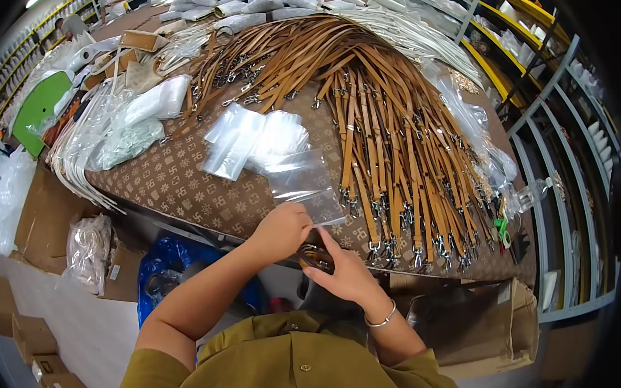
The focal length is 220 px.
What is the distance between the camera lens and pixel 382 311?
11.62 inches

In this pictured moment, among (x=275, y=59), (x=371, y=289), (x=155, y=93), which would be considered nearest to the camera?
(x=371, y=289)

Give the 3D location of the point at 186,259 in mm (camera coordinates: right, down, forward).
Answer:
(-557, 295, 845)

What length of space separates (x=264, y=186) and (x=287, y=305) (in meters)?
0.685

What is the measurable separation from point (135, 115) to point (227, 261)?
464mm

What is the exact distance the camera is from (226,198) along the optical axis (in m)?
0.407

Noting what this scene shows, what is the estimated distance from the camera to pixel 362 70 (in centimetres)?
59.5

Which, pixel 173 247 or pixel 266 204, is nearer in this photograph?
pixel 266 204

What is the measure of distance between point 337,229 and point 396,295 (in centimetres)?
69.2

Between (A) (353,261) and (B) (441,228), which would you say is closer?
(A) (353,261)

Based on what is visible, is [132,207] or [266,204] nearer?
[266,204]

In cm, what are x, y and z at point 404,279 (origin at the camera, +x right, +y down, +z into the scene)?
(41.6, 36.4, 84.4)

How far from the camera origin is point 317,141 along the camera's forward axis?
0.498 metres

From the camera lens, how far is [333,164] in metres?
0.477

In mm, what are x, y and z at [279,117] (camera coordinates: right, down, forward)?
(-71, -177, 483)

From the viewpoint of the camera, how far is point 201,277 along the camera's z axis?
26.9cm

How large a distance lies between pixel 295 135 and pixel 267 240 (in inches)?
9.89

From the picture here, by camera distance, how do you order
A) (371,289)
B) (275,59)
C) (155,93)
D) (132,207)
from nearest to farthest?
(371,289) → (155,93) → (275,59) → (132,207)

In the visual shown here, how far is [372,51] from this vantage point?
1.795 ft

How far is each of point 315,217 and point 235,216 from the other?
15.2 cm

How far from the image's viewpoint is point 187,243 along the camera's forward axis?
918mm

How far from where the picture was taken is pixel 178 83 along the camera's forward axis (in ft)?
1.611

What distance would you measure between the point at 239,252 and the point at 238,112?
0.347 m
